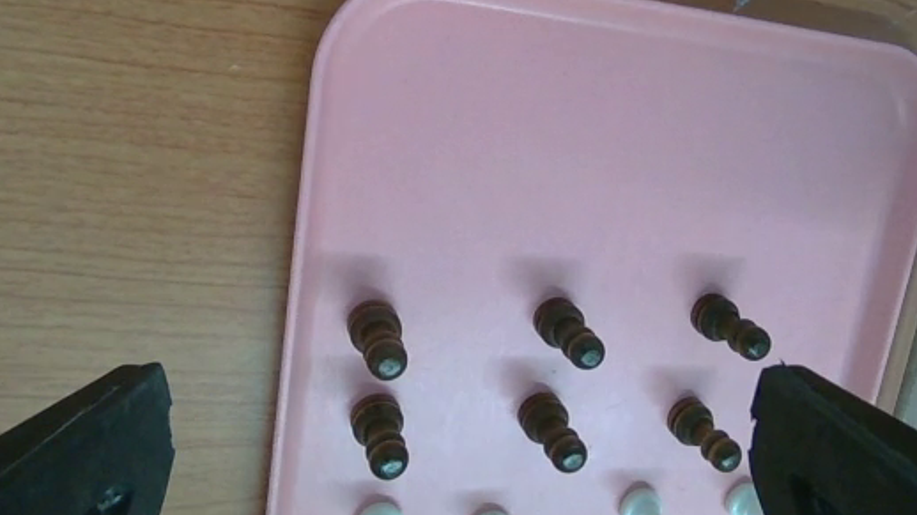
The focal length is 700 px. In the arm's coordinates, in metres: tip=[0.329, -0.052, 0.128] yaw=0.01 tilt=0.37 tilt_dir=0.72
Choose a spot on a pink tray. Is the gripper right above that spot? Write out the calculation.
Pink tray: at (521, 137)
Spot straight below the gripper: (350, 205)
Error right in the picture ≈ 0.052 m
Error up in the picture ≈ 0.018 m
Picture right, in the arm's axes = (cos(yaw), sin(yaw)) = (cos(0.01), sin(0.01)) = (1.000, 0.010)
Picture up, in the arm's axes = (-sin(yaw), cos(yaw)) = (-0.010, 1.000)
Move = error right * picture right + error up * picture up = 0.052 * (1.000, 0.010) + 0.018 * (-0.010, 1.000) = (0.052, 0.019) m
Target = tip + move = (0.329, -0.052) + (0.052, 0.019) = (0.381, -0.033) m
Distance to move = sqrt(0.052^2 + 0.019^2) = 0.055 m
Lined up (within 0.02 m)? 0.055 >= 0.02, so no
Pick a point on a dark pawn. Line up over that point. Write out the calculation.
Dark pawn: at (689, 420)
Spot straight below the gripper: (350, 205)
Error right in the picture ≈ 0.115 m
Error up in the picture ≈ -0.085 m
Picture right, in the arm's axes = (cos(yaw), sin(yaw)) = (cos(0.01), sin(0.01)) = (1.000, 0.010)
Picture up, in the arm's axes = (-sin(yaw), cos(yaw)) = (-0.010, 1.000)
Move = error right * picture right + error up * picture up = 0.115 * (1.000, 0.010) + (-0.085) * (-0.010, 1.000) = (0.116, -0.084) m
Target = tip + move = (0.329, -0.052) + (0.116, -0.084) = (0.445, -0.136) m
Distance to move = sqrt(0.116^2 + (-0.084)^2) = 0.143 m
Already lined up (within 0.02 m)? 0.143 >= 0.02, so no
